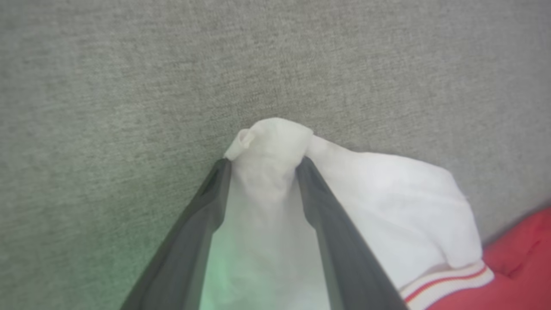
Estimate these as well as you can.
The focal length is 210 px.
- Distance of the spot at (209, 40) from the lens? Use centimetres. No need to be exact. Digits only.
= 8
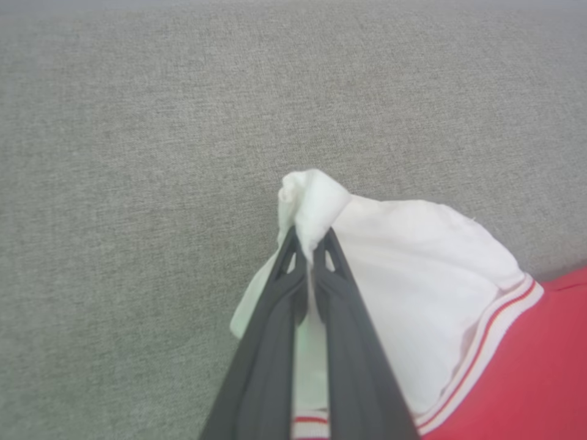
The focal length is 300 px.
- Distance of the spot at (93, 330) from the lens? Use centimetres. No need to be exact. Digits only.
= 15
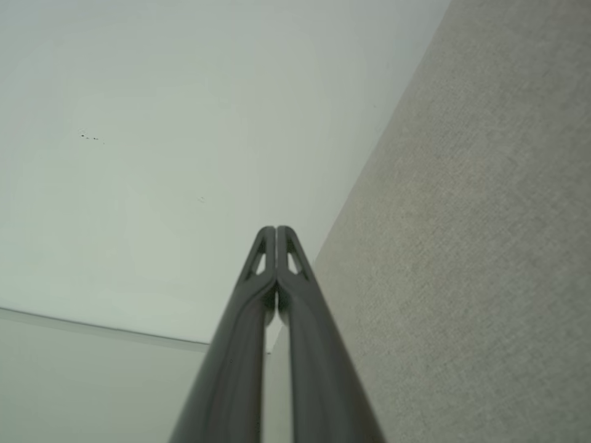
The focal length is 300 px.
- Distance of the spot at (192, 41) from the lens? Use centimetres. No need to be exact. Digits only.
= 50
